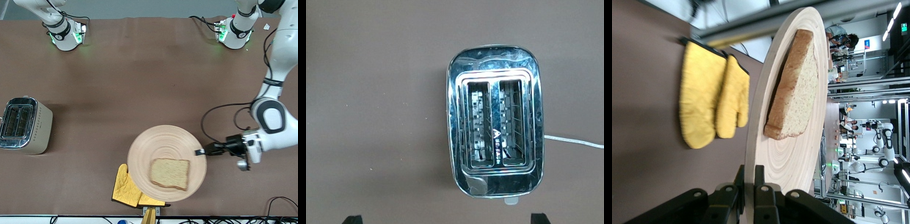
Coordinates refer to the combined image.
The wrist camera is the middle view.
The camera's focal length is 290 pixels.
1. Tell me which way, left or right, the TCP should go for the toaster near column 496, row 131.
Right.
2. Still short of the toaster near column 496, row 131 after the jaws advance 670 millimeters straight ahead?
No.
